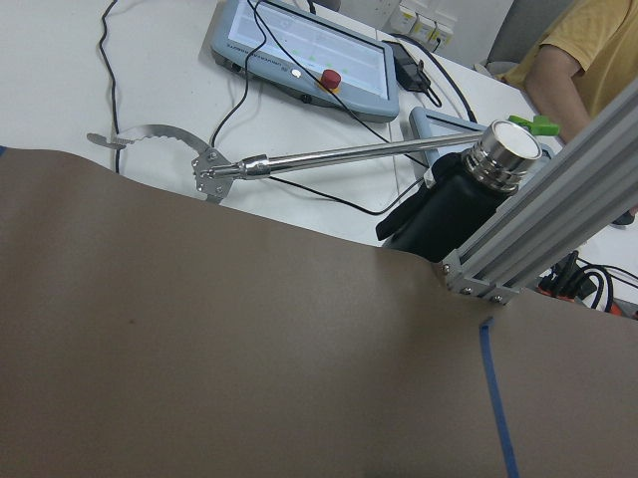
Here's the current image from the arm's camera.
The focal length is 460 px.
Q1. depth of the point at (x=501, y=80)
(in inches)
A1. Roughly 47.4 in

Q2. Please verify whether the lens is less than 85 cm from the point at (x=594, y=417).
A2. Yes

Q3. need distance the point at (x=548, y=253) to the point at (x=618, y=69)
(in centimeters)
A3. Roughly 99.2 cm

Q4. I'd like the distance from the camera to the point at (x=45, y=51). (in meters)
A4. Roughly 0.556 m

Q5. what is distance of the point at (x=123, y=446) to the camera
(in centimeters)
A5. Roughly 24.9 cm

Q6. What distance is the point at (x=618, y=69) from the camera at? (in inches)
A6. Roughly 43.2 in

